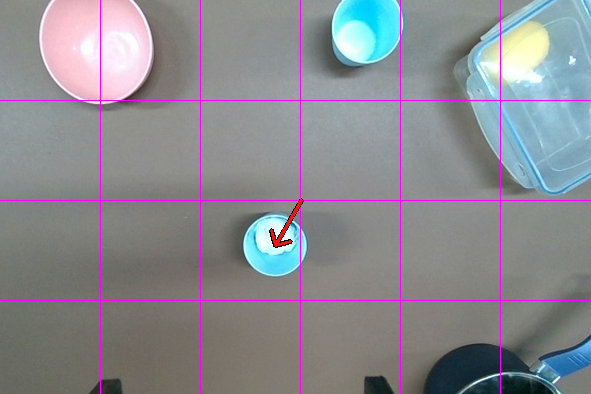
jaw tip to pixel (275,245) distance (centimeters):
39.6
